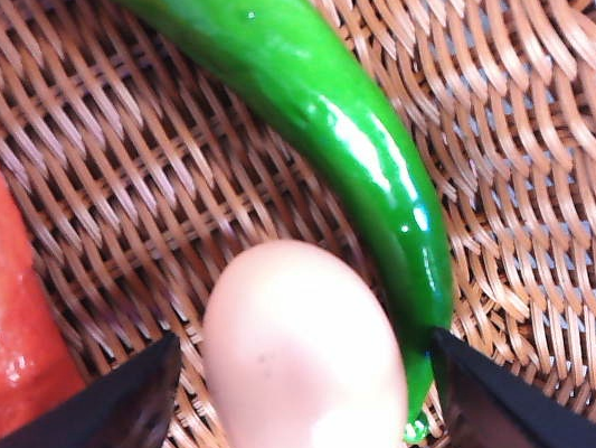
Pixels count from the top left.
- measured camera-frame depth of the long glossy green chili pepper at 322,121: 10.7 centimeters
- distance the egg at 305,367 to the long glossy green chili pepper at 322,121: 5.1 centimeters
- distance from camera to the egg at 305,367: 10.2 centimeters
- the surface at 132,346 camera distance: 13.6 centimeters
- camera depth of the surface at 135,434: 9.8 centimeters
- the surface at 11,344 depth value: 10.5 centimeters
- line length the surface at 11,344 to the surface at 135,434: 3.2 centimeters
